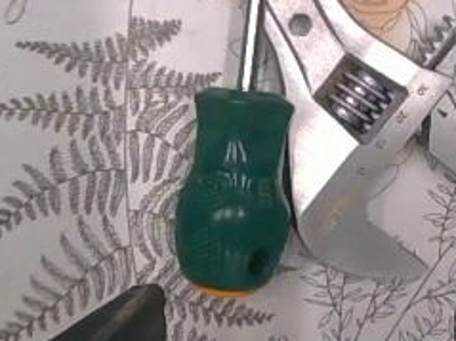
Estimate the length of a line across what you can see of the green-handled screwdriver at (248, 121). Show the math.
Real size ≈ 2.6 cm
Opposite edges: (198, 120), (289, 123)
Size in pixels = √((289 − 198)² + (123 − 120)²) = 91 px
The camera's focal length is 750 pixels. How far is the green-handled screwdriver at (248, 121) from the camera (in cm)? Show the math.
Distance from the camera = focal length × real size / size in pixels = 750 × 2.6 / 91 = 21.4 cm
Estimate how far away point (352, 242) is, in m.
0.232
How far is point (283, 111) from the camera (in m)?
0.215
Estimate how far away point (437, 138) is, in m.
0.227
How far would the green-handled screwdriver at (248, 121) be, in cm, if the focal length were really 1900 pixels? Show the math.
Distance from the camera = focal length × real size / size in pixels = 1900 × 2.6 / 91 = 54.3 cm
